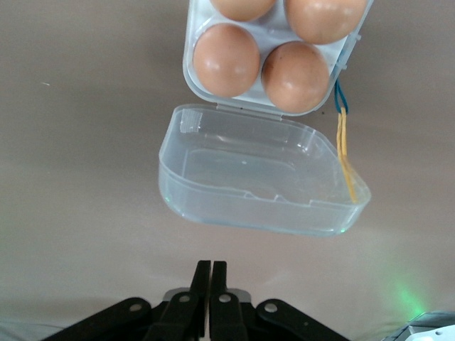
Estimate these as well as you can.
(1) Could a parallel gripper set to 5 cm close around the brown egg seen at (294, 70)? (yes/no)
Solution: yes
